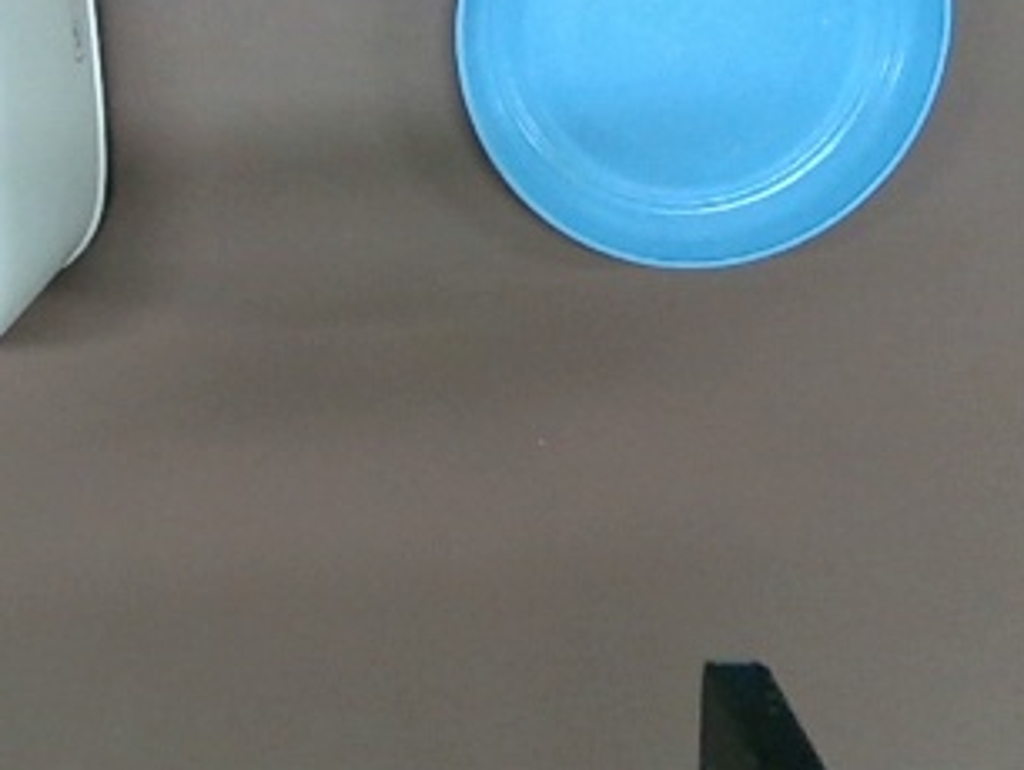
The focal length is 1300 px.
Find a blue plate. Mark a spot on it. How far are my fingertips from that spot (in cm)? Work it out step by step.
Where the fingertips would meet: pixel (324, 689), depth ≈ 16.4 cm
Blue plate: pixel (704, 18), depth ≈ 53.3 cm
Ahead = object depth - fingertip depth = 53.3 - 16.4 = 36.9 cm
Right of the fingertips ≈ 13.3 cm
Down from the fingertips ≈ -13.6 cm
Straight-line distance = √(ahead² + right² + down²) = √(36.9² + 13.3² + (-13.6)²) = 41.5 cm
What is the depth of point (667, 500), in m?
0.593
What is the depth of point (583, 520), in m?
0.595
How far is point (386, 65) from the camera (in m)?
0.541
